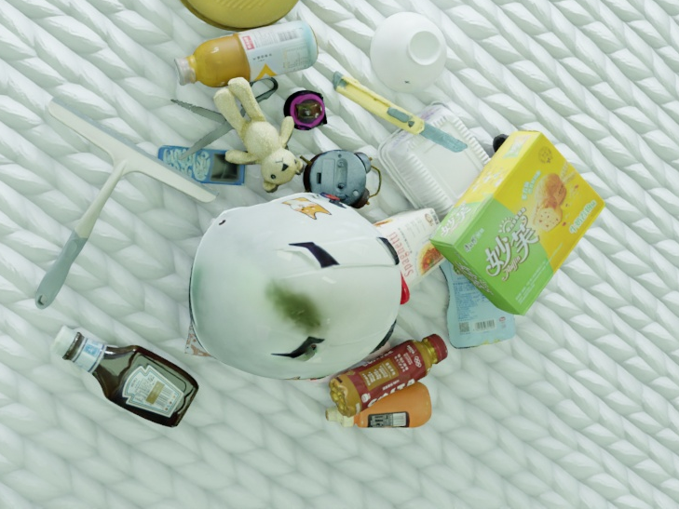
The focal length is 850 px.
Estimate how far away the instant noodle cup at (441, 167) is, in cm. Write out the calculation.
Opposite edges: (394, 132), (453, 205)
Physical size: about 13.5 cm
Size in the image = sqrt((453 - 394)^2 + (205 - 132)^2) = 94 px
Distance = focal length * physical size / size in the image = 850 * 13.5 / 94 = 122.1 cm
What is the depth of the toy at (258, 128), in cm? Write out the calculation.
Opposite edges: (213, 96), (302, 170)
Physical size: about 15.2 cm
Size in the image = sqrt((302 - 213)^2 + (170 - 96)^2) = 116 px
Distance = focal length * physical size / size in the image = 850 * 15.2 / 116 = 111.4 cm
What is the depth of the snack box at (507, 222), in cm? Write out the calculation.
Opposite edges: (566, 159), (470, 282)
Physical size: about 21.6 cm
Size in the image = sqrt((566 - 470)^2 + (282 - 159)^2) = 156 px
Distance = focal length * physical size / size in the image = 850 * 21.6 / 156 = 117.7 cm
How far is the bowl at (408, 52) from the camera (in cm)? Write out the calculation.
Opposite edges: (408, 12), (408, 92)
Physical size: about 11.5 cm
Size in the image = 92 - 12 = 80 px
Distance = focal length * physical size / size in the image = 850 * 11.5 / 80 = 122.2 cm
